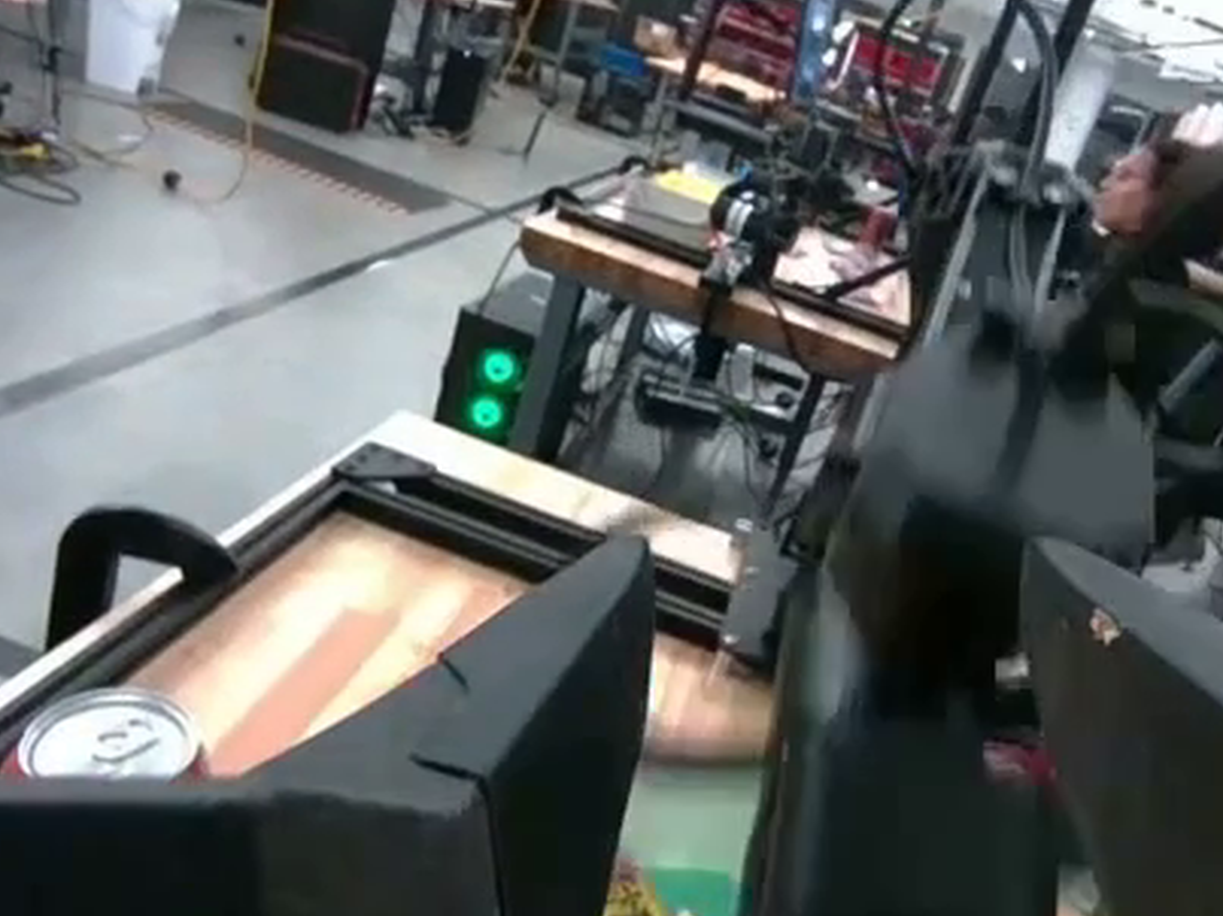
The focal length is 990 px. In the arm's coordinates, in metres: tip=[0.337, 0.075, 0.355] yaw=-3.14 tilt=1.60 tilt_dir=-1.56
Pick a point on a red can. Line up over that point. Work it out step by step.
Red can: pixel (116, 732)
Going straight down, the gripper lands: below the image
Offset right in the image ≈ -0.182 m
Offset up in the image ≈ 0.199 m
Image right, in the arm's axes = (cos(yaw), sin(yaw)) = (cos(-3.14), sin(-3.14)) = (-1.000, -0.002)
Image up, in the arm's axes = (-sin(yaw), cos(yaw)) = (0.002, -1.000)
Move = offset right × image right + offset up × image up = -0.182 × (-1.000, -0.002) + 0.199 × (0.002, -1.000) = (0.182, -0.199) m
Target = tip + move = (0.337, 0.075) + (0.182, -0.199) = (0.519, -0.124) m
Distance to move = √(0.182² + (-0.199)²) = 0.270 m
Lined up before the move (within 0.02 m)? 0.270 ≥ 0.02, so no
